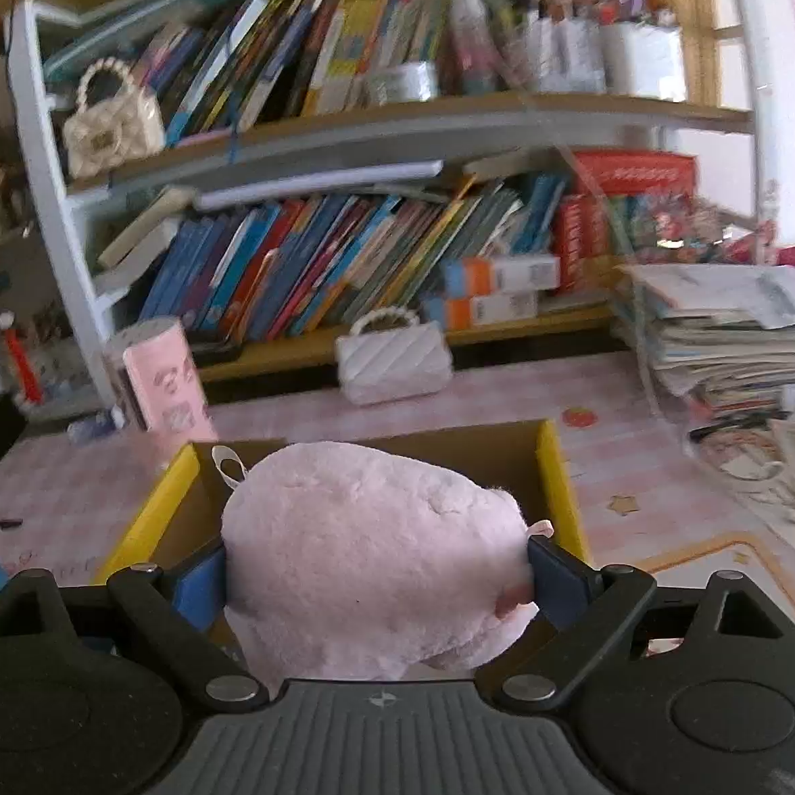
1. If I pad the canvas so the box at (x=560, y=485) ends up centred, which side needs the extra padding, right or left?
right
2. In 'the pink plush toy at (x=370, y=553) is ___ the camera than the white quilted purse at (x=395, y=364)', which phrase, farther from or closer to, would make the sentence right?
closer to
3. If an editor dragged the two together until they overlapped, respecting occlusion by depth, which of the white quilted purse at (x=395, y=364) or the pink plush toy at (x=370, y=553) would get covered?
the white quilted purse
